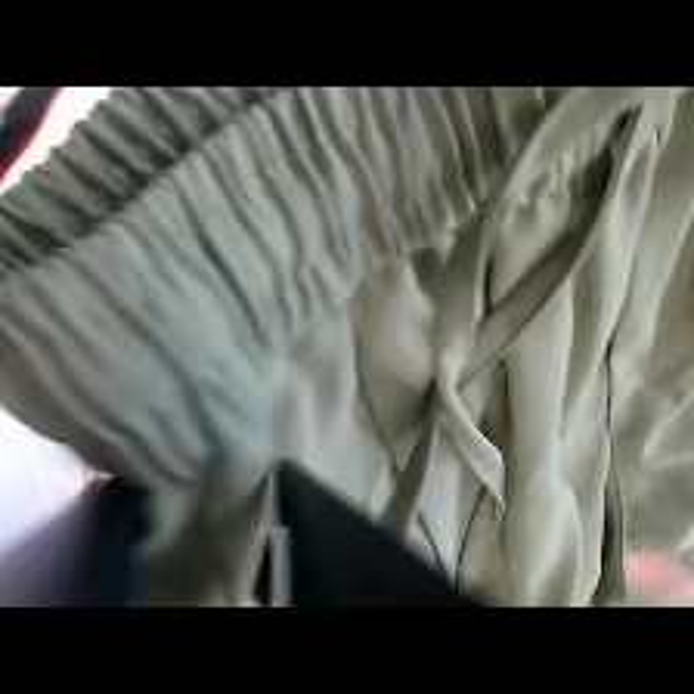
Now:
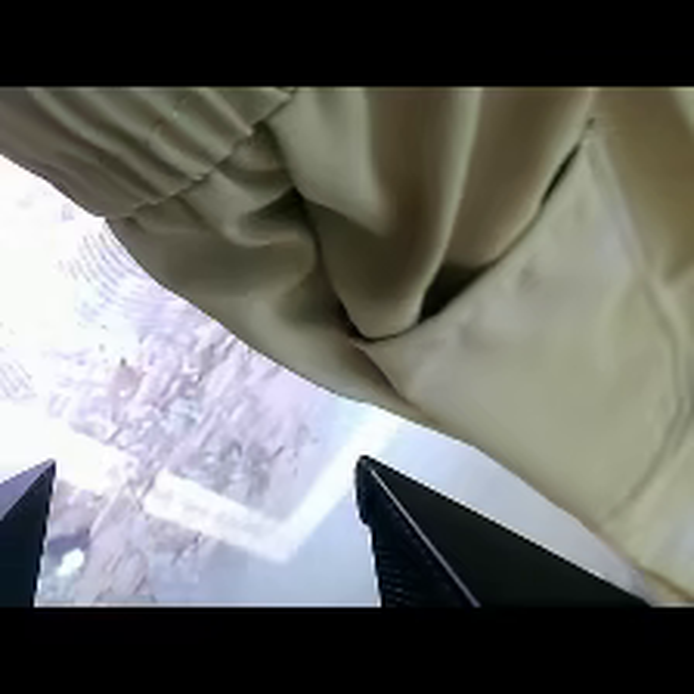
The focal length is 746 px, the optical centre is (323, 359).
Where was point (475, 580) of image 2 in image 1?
on the gripper
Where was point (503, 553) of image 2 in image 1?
on the gripper
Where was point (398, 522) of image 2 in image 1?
on the gripper
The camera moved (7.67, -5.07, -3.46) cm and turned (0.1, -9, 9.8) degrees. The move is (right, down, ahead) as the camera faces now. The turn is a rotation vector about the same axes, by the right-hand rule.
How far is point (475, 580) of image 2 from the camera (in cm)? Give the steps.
Match in image 1: it moves with the camera, so can't triangulate
Depth ~ 10.8 cm
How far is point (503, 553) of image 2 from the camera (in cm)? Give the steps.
Match in image 1: it moves with the camera, so can't triangulate
Depth ~ 11.5 cm
